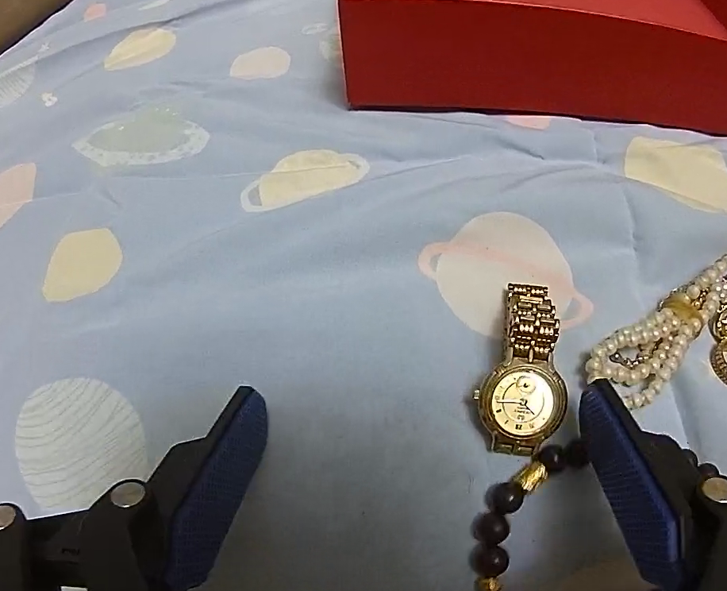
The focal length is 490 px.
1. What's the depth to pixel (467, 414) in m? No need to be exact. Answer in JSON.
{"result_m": 0.12}
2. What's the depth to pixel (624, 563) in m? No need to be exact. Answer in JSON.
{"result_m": 0.10}
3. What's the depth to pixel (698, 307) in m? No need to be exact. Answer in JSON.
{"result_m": 0.12}
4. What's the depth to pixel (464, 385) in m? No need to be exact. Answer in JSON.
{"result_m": 0.13}
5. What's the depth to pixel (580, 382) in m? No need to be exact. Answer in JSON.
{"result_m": 0.12}
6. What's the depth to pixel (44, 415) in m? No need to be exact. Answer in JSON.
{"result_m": 0.13}
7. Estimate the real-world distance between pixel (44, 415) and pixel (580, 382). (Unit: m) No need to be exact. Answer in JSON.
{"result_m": 0.16}
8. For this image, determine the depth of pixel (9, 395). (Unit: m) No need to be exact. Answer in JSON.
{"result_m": 0.13}
